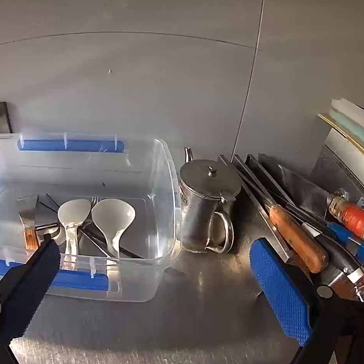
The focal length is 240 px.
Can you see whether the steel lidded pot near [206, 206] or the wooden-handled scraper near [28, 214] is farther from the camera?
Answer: The wooden-handled scraper
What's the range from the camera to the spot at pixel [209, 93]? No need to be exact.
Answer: Approximately 42 cm
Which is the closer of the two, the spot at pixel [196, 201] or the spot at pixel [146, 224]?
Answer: The spot at pixel [196, 201]
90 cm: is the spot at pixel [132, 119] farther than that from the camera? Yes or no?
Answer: No
